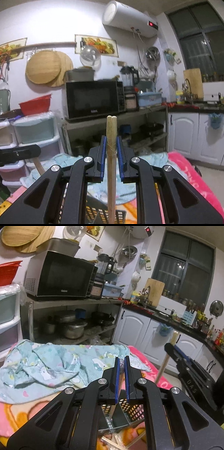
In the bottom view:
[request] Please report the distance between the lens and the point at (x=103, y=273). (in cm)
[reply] 83.4
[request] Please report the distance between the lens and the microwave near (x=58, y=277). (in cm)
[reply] 47.5
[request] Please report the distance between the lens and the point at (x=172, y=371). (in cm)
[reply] 132.7
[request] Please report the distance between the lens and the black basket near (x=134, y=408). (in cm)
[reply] 26.6
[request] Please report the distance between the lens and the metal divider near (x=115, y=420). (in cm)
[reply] 23.8
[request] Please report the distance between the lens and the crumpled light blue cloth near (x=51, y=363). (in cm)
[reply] 35.8
